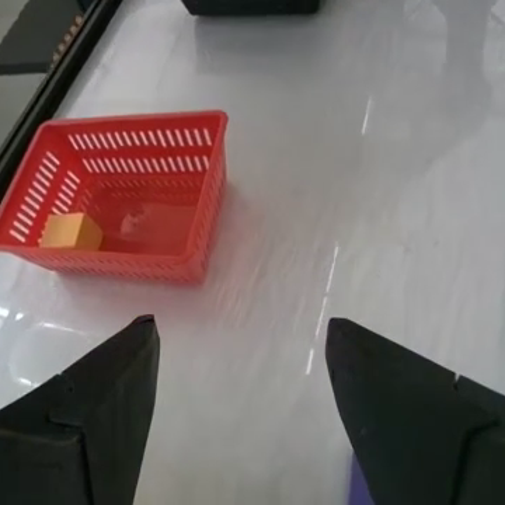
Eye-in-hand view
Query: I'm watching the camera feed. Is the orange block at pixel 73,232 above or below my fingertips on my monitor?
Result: above
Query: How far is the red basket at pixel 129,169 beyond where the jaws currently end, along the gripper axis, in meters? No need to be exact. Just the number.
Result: 0.25
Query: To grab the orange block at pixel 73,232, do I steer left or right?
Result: left
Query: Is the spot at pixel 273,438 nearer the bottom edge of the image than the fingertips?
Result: yes
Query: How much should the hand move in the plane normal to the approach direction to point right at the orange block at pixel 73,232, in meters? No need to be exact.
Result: left by 0.10, then down by 0.04
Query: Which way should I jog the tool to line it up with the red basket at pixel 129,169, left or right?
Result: left
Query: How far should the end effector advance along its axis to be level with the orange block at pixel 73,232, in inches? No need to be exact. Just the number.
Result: 8
